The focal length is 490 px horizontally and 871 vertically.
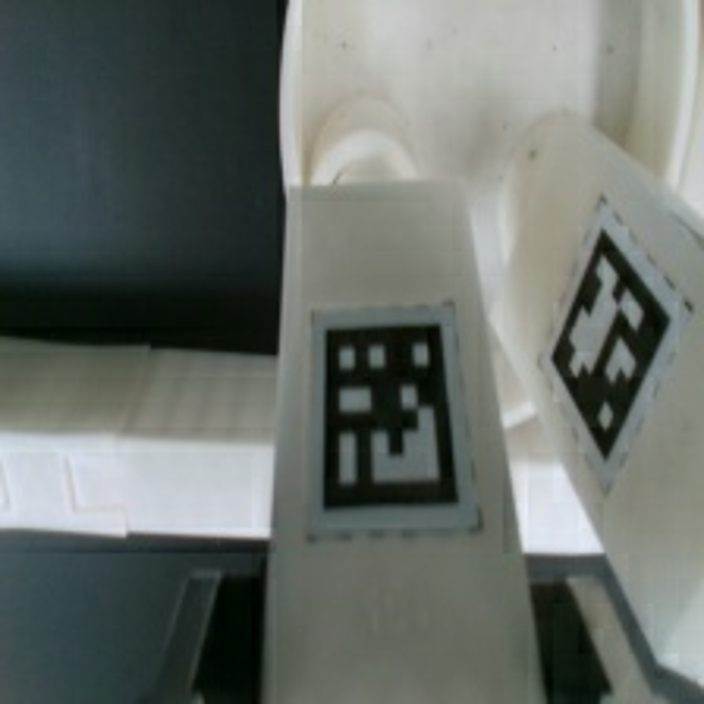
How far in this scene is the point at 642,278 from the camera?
3.89 inches

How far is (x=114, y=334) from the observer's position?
170 millimetres

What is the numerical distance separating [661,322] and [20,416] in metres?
0.168

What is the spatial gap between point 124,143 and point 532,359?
12.4 cm

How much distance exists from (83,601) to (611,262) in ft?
0.673

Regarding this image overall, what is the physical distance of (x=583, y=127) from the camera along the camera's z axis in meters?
0.121

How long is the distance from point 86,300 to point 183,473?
2.03 inches

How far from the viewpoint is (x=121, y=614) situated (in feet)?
0.678

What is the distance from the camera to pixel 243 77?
0.482ft

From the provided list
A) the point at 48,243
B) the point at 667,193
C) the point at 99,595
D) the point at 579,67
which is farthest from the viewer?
the point at 99,595

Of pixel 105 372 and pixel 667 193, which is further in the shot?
pixel 105 372

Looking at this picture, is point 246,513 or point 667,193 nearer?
point 667,193

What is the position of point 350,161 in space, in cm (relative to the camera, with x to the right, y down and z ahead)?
(-0.2, -2.6, 12.5)

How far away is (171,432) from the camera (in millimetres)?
150

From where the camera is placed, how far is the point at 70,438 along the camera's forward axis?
0.147 meters

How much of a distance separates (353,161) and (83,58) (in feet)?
0.276

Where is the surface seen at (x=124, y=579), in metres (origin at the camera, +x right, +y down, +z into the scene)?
(-0.094, 0.053, 0.202)

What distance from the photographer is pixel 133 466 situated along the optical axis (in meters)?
0.149

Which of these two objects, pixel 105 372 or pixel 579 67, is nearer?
pixel 579 67

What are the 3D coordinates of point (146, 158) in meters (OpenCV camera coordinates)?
(-0.065, -0.033, 0.154)

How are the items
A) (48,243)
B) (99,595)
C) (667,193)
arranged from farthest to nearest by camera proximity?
(99,595) > (48,243) > (667,193)

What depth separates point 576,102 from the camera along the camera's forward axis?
142 millimetres
